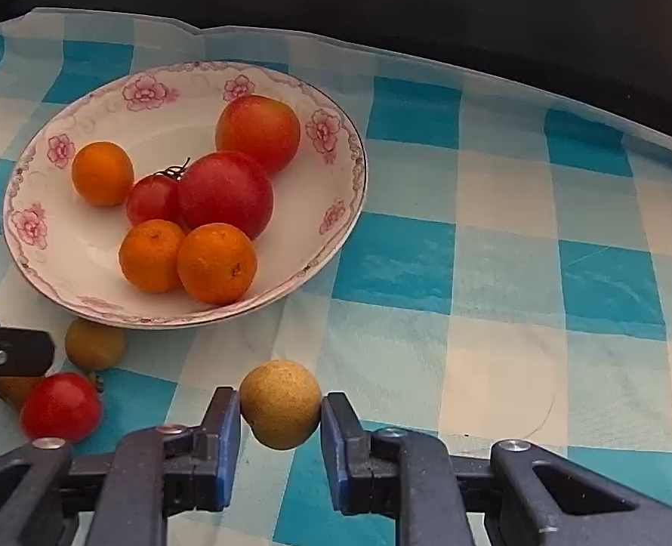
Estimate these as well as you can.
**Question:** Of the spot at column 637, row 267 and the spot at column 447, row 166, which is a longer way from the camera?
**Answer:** spot at column 447, row 166

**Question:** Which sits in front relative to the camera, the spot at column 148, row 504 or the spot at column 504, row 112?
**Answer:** spot at column 148, row 504

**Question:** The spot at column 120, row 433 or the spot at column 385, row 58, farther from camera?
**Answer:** spot at column 385, row 58

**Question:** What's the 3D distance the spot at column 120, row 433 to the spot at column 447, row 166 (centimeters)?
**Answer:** 22.4

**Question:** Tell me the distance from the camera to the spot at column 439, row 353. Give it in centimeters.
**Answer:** 24.5

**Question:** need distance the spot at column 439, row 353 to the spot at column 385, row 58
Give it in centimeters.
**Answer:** 18.6

